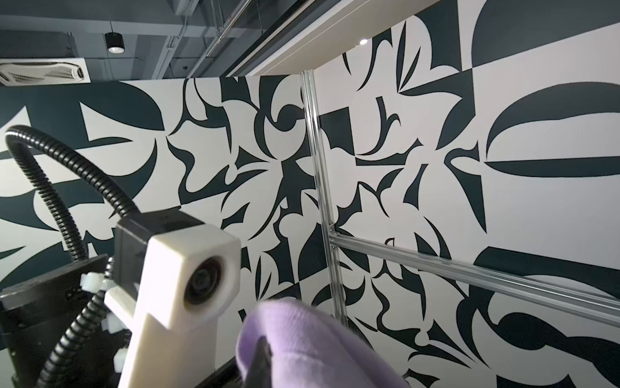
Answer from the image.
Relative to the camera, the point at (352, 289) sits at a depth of 100.6 cm.
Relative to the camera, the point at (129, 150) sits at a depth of 63.4 cm.
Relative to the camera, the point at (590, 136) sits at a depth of 46.9 cm.
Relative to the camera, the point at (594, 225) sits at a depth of 48.7 cm.
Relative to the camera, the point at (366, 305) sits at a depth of 96.6 cm.
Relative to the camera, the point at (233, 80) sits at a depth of 78.6 cm.
